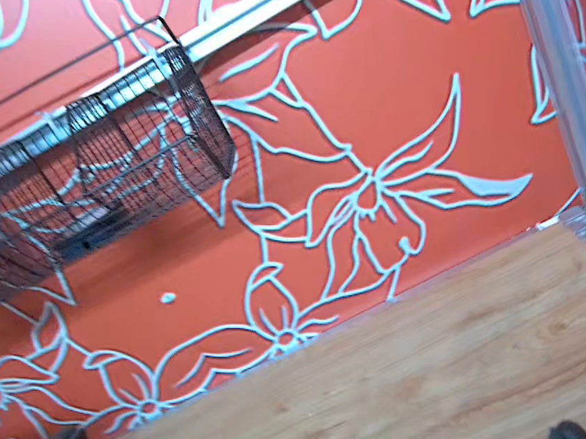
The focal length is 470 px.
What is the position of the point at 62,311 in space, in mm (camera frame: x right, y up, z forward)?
(-315, -114, 682)

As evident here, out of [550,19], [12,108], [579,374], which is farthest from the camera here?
[12,108]

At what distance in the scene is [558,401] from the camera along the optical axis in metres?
0.396

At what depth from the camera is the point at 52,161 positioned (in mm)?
558

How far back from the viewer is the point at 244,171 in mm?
602

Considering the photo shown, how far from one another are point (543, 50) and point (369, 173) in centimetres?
24.3

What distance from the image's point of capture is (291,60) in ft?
1.803

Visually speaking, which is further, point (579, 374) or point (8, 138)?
point (8, 138)

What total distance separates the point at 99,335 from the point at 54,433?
0.605 feet

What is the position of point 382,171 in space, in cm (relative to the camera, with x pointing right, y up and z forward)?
(11.7, 6.0, 59.7)

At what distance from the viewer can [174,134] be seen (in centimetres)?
54.1

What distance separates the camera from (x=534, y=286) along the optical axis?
52.1cm

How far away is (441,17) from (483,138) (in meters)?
0.150

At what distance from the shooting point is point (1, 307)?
681 mm

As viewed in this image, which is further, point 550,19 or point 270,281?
point 270,281

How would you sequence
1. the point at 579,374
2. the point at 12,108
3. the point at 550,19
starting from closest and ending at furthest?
the point at 579,374
the point at 550,19
the point at 12,108

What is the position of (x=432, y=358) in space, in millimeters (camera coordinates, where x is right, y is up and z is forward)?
(154, -139, 517)

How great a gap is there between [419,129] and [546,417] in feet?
1.058

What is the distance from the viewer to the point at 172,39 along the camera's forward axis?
526mm

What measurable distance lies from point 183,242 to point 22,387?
0.326 metres

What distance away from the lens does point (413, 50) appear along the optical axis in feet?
1.772

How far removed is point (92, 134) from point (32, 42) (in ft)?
0.392

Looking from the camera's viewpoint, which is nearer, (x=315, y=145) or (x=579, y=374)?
(x=579, y=374)
